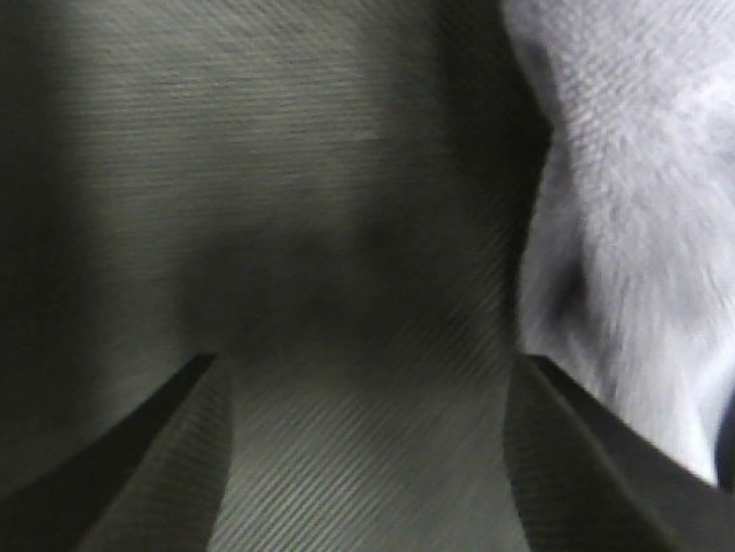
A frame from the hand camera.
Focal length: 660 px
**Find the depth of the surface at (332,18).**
About 11 cm.

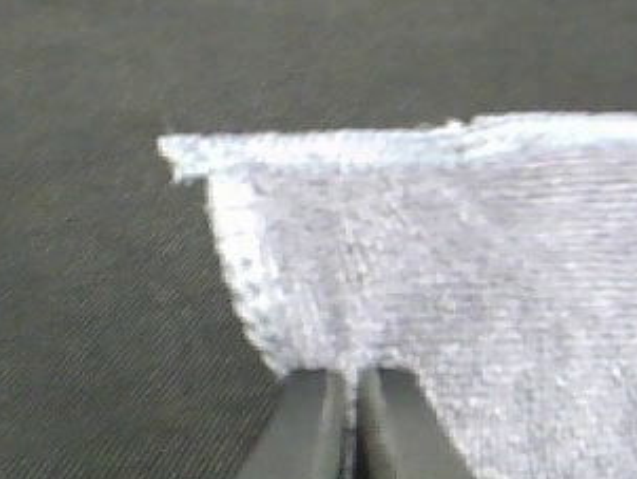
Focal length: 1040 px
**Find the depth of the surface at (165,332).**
About 32 cm.

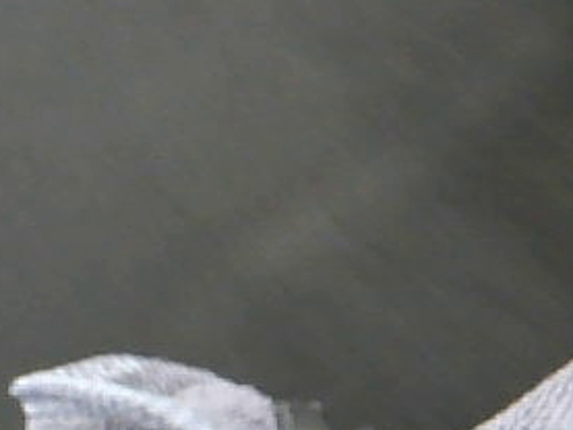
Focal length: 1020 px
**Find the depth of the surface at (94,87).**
About 71 cm.

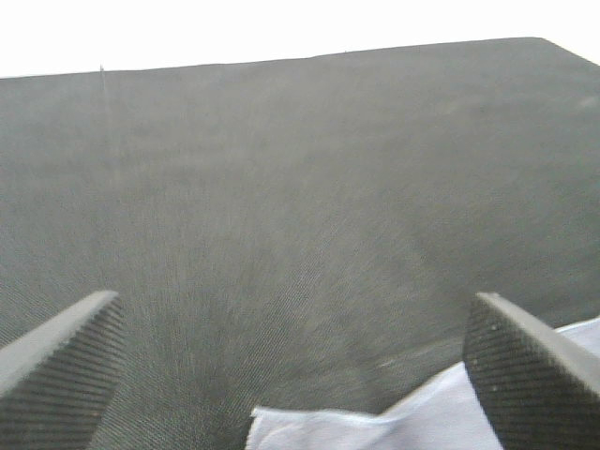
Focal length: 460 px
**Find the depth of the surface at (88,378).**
About 10 cm.

